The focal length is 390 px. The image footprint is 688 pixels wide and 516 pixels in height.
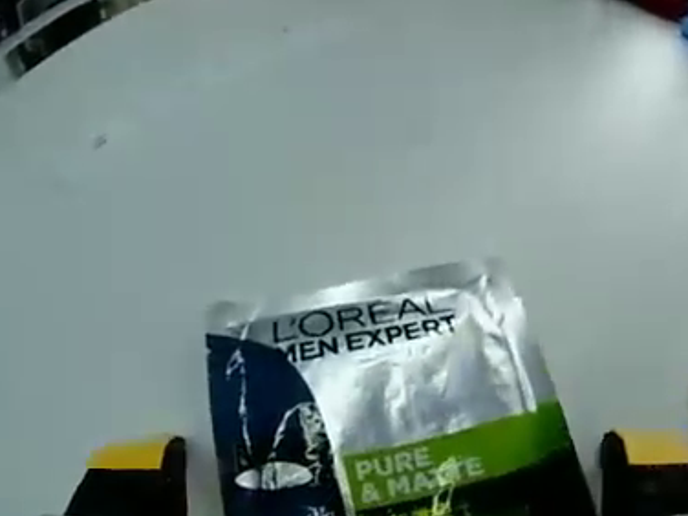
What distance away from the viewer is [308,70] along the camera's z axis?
0.265 m

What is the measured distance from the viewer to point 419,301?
0.142m

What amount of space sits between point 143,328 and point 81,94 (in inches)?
13.40

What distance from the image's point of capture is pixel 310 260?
0.523 feet

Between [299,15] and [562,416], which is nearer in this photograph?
[562,416]

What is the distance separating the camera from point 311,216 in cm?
17.4

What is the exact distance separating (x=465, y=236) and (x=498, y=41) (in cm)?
24.5

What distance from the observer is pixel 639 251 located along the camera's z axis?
5.76 inches

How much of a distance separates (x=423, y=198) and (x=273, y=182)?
0.244 feet

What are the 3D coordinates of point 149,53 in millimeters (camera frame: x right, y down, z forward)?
(-224, -229, 352)

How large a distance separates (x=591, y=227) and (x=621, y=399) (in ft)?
0.277

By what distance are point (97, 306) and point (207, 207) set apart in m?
0.074

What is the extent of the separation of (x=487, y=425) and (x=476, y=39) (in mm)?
317

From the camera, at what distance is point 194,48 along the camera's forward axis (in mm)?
332

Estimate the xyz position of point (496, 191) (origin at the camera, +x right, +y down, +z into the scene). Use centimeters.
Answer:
(7.3, -3.3, 17.4)

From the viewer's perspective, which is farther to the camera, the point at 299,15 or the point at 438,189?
the point at 299,15

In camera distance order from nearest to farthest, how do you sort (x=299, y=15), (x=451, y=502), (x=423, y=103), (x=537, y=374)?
(x=451, y=502)
(x=537, y=374)
(x=423, y=103)
(x=299, y=15)

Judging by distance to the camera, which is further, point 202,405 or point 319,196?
point 319,196

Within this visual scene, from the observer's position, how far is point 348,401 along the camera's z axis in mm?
121

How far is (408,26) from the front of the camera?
31.3 cm

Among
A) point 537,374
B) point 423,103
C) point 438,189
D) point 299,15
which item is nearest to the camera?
point 537,374

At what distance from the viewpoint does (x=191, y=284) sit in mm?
158

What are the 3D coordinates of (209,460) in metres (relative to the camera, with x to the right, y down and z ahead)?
(-0.048, 0.068, 0.114)
